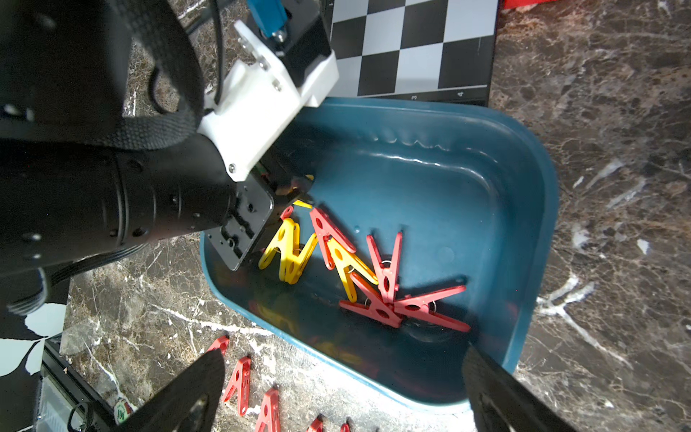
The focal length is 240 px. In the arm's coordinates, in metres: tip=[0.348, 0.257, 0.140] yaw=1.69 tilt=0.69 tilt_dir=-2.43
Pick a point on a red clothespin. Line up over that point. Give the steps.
Red clothespin: at (238, 383)
Spot straight below the gripper: (401, 301)
Gap right in the image ~ -0.177 m
Gap up in the image ~ -0.100 m
Image right, in the arm's axes = (cos(yaw), sin(yaw)) = (cos(1.69), sin(1.69)) = (-0.119, 0.993)
Image up, in the arm's axes = (-sin(yaw), cos(yaw)) = (-0.993, -0.119)
Move = gap right * image right + gap up * image up = -0.177 * (-0.119, 0.993) + (-0.100) * (-0.993, -0.119) = (0.120, -0.164) m
Target = tip + move = (0.348, 0.257) + (0.120, -0.164) = (0.468, 0.093) m
Distance to move = sqrt(0.120**2 + (-0.164)**2) = 0.203 m
Lined up before moving (within 0.02 m)? 0.203 >= 0.02, so no
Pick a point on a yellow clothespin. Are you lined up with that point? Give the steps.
Yellow clothespin: at (344, 258)
Spot straight below the gripper: (401, 301)
Gap right in the image ~ -0.049 m
Gap up in the image ~ 0.031 m
Image right, in the arm's axes = (cos(yaw), sin(yaw)) = (cos(1.69), sin(1.69)) = (-0.119, 0.993)
Image up, in the arm's axes = (-sin(yaw), cos(yaw)) = (-0.993, -0.119)
Move = gap right * image right + gap up * image up = -0.049 * (-0.119, 0.993) + 0.031 * (-0.993, -0.119) = (-0.025, -0.052) m
Target = tip + move = (0.348, 0.257) + (-0.025, -0.052) = (0.323, 0.205) m
Distance to move = sqrt((-0.025)**2 + (-0.052)**2) = 0.058 m
Lined up (within 0.02 m)? 0.058 >= 0.02, so no
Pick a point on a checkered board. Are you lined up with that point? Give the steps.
Checkered board: at (414, 50)
Spot straight below the gripper: (401, 301)
Gap right in the image ~ 0.017 m
Gap up in the image ~ 0.181 m
Image right, in the arm's axes = (cos(yaw), sin(yaw)) = (cos(1.69), sin(1.69)) = (-0.119, 0.993)
Image up, in the arm's axes = (-sin(yaw), cos(yaw)) = (-0.993, -0.119)
Move = gap right * image right + gap up * image up = 0.017 * (-0.119, 0.993) + 0.181 * (-0.993, -0.119) = (-0.182, -0.005) m
Target = tip + move = (0.348, 0.257) + (-0.182, -0.005) = (0.166, 0.252) m
Distance to move = sqrt((-0.182)**2 + (-0.005)**2) = 0.182 m
Lined up (within 0.02 m)? 0.182 >= 0.02, so no
